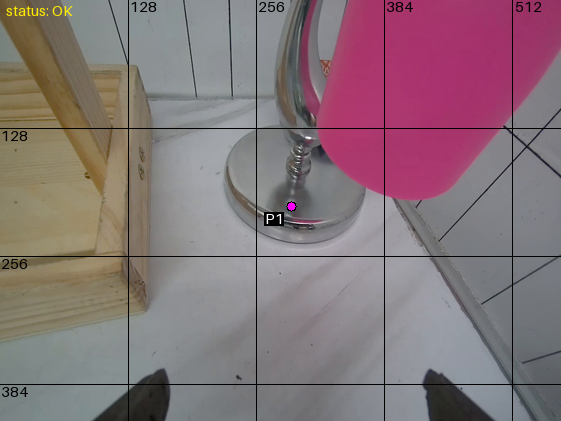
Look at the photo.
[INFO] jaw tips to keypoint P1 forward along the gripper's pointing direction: 169 millimeters
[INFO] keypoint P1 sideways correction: 5 millimeters to the left
